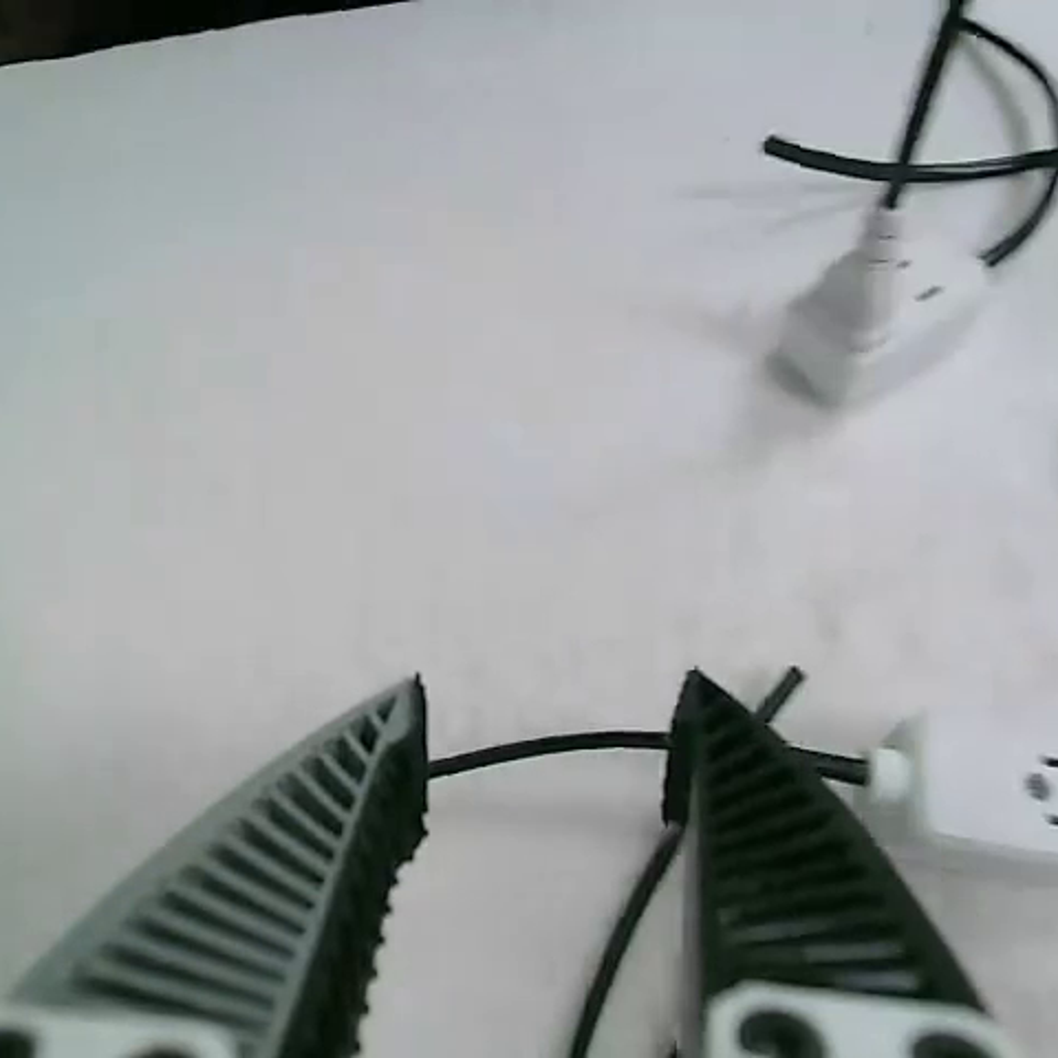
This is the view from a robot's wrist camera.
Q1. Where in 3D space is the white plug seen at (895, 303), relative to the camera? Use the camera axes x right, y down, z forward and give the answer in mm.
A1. [113, -63, 278]

